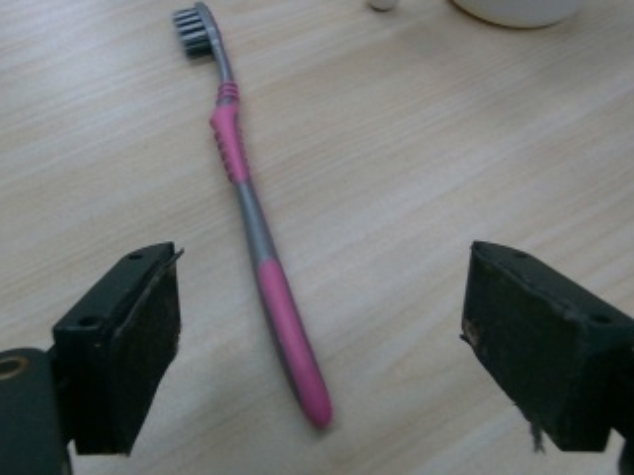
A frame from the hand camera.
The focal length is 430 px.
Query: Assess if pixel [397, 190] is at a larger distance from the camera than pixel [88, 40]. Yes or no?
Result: no
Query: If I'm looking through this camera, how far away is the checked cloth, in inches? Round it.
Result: I can't spot any checked cloth.
